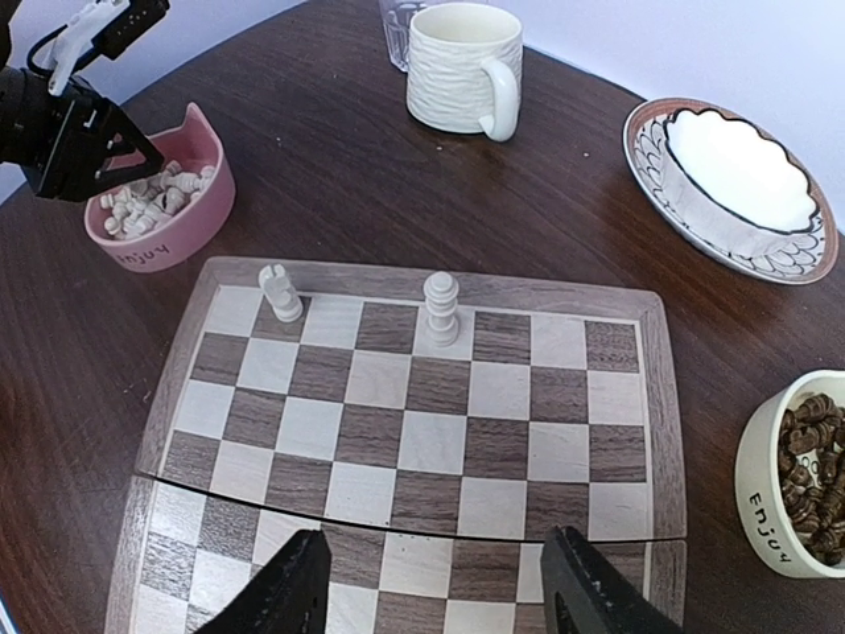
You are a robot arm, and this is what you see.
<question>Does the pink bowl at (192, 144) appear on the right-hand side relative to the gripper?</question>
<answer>no</answer>
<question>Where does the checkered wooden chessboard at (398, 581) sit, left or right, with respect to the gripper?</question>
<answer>left</answer>
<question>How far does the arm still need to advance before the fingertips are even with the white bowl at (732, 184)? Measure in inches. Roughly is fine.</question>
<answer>~10 inches</answer>
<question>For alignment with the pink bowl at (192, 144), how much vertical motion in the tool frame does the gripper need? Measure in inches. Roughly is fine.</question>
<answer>up: 3 inches</answer>
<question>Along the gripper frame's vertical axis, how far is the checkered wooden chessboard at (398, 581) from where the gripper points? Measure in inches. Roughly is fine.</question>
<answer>down: 4 inches</answer>
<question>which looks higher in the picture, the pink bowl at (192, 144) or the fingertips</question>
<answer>the pink bowl at (192, 144)</answer>
